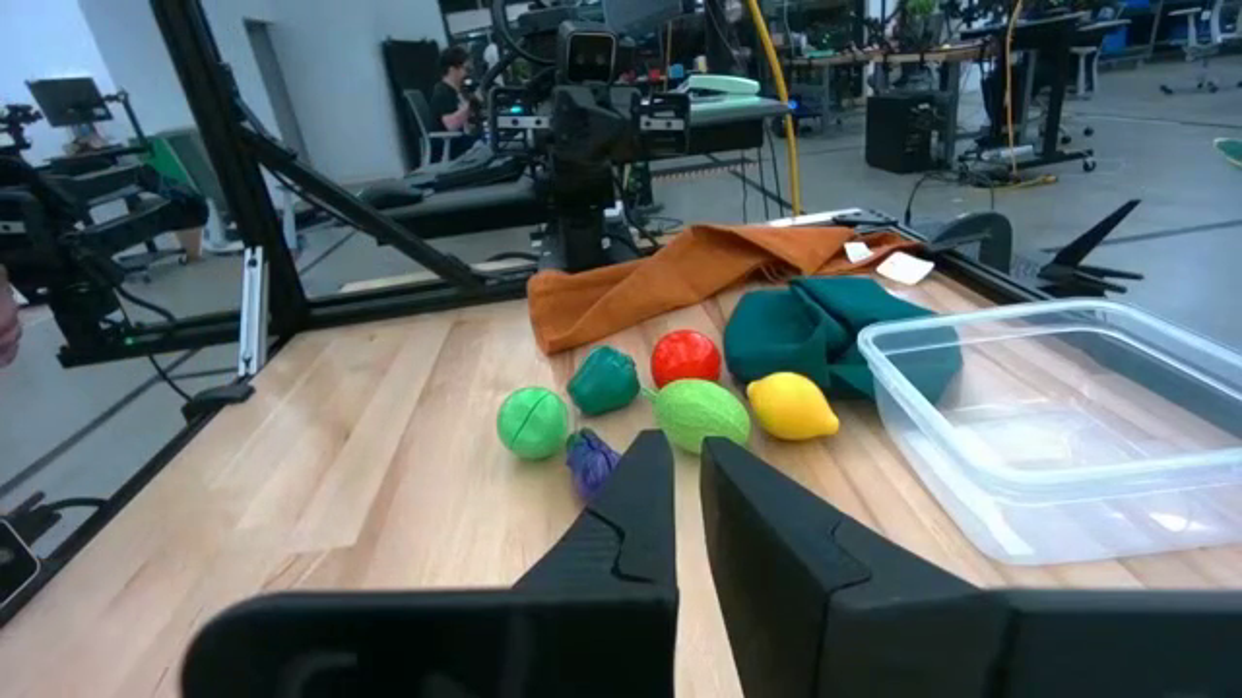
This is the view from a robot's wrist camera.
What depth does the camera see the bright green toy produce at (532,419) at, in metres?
0.419 metres
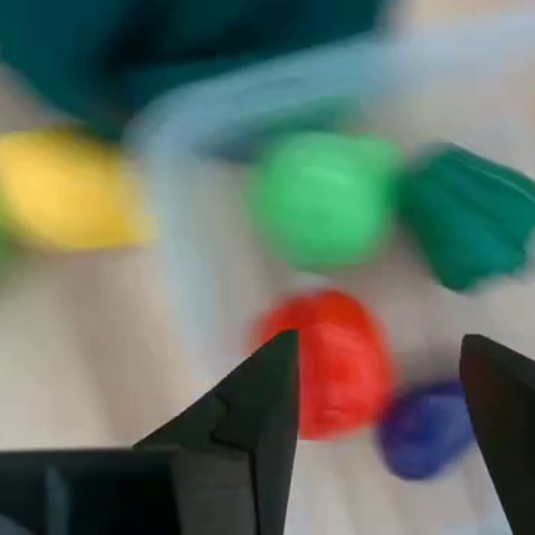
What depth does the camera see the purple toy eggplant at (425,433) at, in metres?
0.189 metres
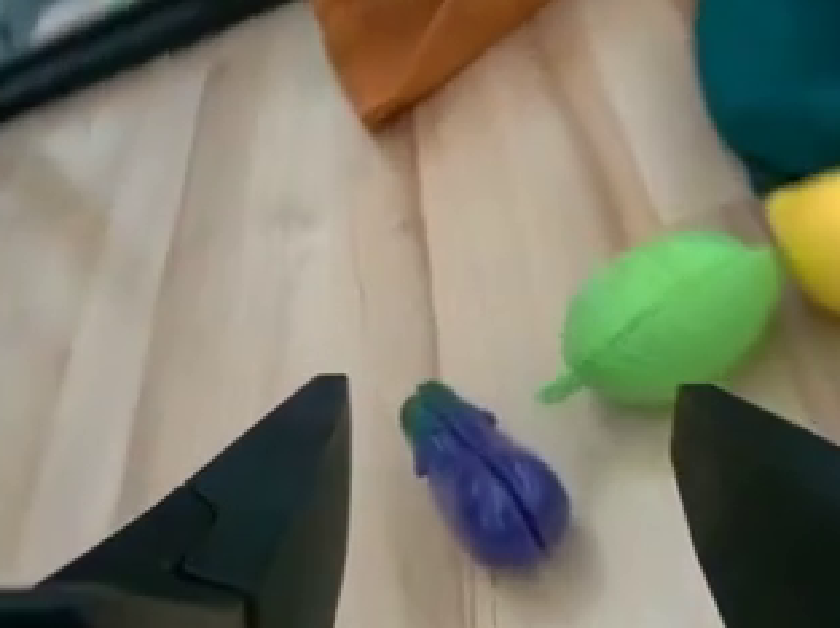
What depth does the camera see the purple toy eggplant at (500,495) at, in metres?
0.246 metres
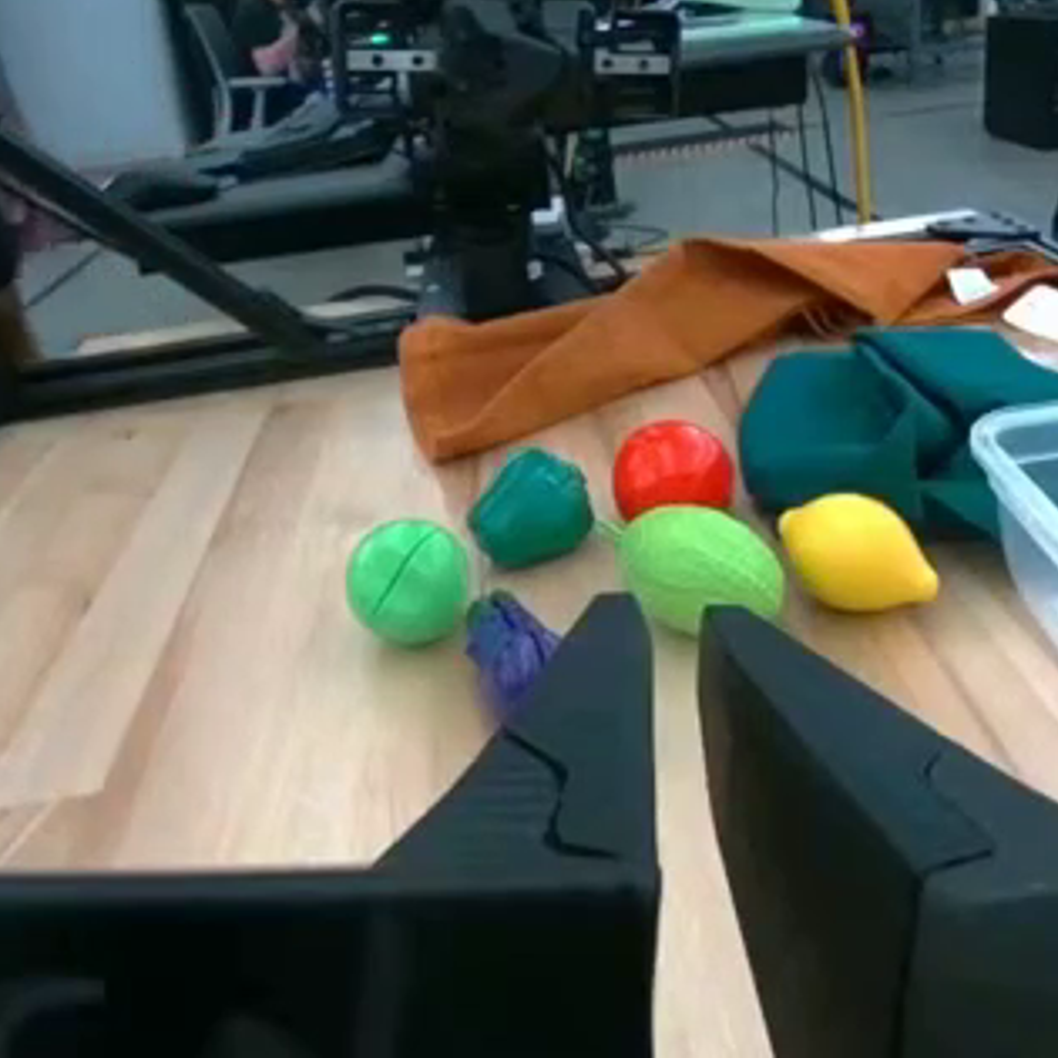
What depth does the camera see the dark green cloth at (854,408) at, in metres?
0.525 metres
